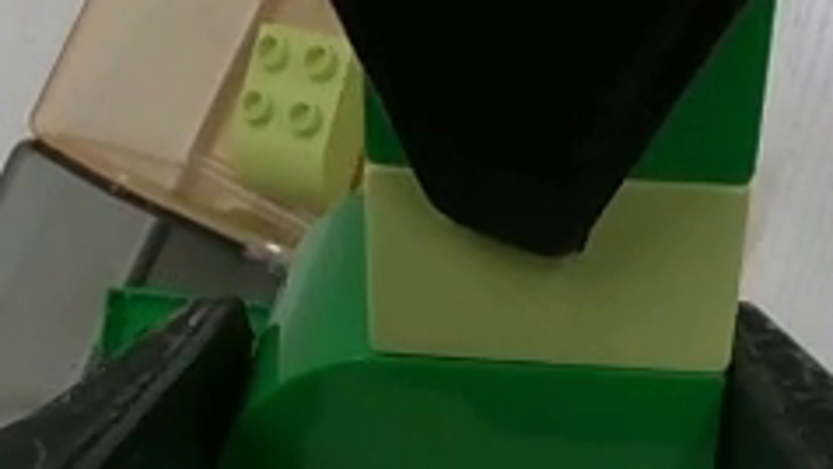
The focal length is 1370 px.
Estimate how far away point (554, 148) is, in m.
0.10
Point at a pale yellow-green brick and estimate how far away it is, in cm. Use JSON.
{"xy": [645, 299], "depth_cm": 11.5}
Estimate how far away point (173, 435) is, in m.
0.12
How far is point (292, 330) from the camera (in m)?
0.13
